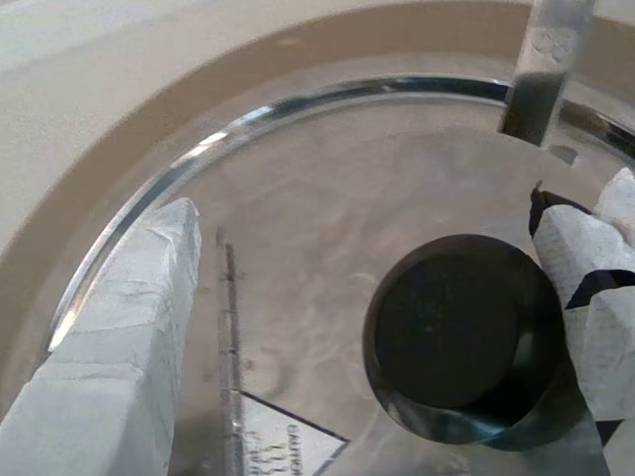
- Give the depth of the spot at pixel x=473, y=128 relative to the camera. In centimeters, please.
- 19.8 cm.
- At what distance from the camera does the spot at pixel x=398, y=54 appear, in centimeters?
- 21.3 cm.
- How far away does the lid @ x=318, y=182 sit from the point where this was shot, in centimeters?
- 20.3 cm.
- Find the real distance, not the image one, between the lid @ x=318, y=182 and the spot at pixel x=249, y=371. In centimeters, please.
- 6.9 cm.
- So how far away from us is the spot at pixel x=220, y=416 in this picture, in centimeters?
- 17.7 cm.
